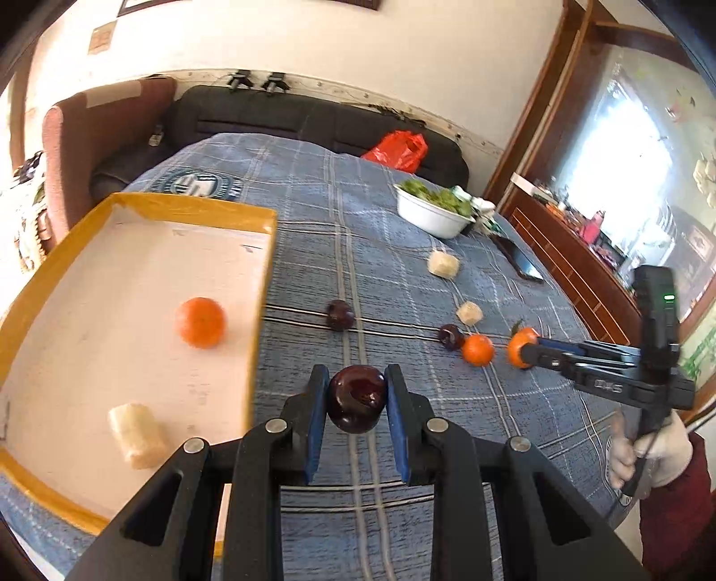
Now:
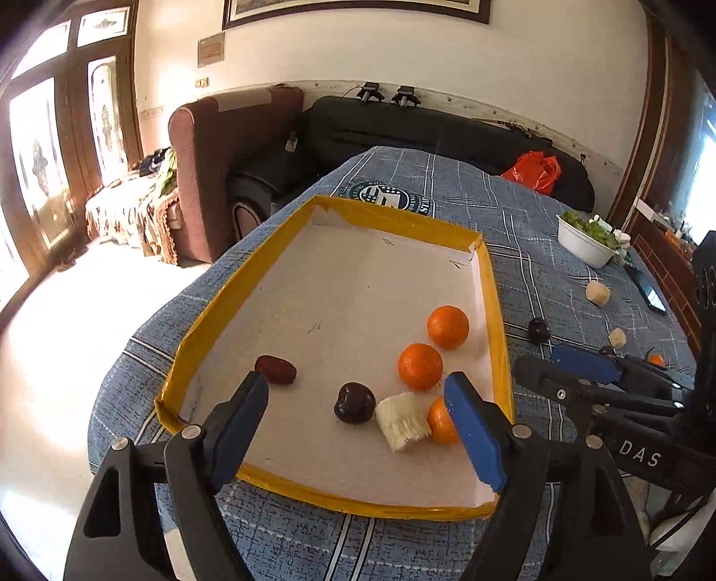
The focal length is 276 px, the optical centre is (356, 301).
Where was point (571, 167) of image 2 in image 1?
[444, 146]
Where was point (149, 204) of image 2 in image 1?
[22, 215]
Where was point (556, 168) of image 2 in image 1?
[421, 146]
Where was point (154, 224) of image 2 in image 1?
[27, 237]
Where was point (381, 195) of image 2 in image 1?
[195, 183]
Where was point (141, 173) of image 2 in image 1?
[21, 180]
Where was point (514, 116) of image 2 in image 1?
[387, 99]
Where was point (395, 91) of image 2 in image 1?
[266, 78]
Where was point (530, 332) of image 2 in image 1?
[329, 317]
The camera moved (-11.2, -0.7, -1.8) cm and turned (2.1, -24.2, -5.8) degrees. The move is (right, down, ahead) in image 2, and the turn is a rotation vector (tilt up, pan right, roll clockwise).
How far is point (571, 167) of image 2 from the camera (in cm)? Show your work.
In image 1: (444, 146)
Lens distortion: too large to triangulate
Estimated depth ~ 110.2 cm
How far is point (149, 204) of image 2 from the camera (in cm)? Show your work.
In image 1: (22, 215)
Lens distortion: too large to triangulate
Estimated depth ~ 119.5 cm
